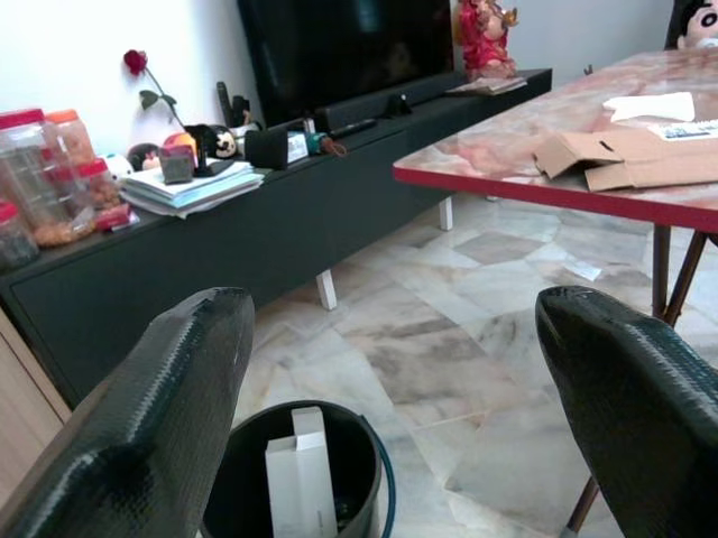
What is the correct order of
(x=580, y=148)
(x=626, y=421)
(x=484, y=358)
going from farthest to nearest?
(x=484, y=358) > (x=580, y=148) > (x=626, y=421)

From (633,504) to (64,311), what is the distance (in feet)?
3.404

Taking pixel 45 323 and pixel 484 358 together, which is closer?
pixel 45 323

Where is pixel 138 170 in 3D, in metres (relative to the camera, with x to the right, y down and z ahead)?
(-0.601, -0.251, 1.235)

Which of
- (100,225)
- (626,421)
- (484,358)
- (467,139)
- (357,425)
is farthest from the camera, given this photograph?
(484,358)

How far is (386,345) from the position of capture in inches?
53.34

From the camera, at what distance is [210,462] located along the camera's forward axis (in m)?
0.076

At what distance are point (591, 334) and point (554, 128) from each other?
22.72 inches

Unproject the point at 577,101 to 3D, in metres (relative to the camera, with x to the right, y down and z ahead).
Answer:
(0.336, -0.251, 0.703)

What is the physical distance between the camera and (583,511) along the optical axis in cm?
79.5

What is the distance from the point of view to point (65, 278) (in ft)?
2.903

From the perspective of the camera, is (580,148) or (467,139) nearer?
(580,148)

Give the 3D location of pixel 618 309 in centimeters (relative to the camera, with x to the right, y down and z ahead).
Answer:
(4.4, 0.8, 7.8)

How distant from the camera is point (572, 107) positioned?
67.6 cm

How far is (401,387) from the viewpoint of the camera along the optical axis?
3.945 feet

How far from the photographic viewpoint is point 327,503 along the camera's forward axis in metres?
0.782

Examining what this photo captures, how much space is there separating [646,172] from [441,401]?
34.18 inches

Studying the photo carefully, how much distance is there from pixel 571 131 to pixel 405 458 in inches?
30.08

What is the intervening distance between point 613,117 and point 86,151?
1068 mm

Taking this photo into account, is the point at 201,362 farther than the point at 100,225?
No

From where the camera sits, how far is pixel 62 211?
0.959 meters

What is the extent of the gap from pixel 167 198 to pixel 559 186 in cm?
82.6

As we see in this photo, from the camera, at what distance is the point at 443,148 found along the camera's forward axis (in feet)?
1.889
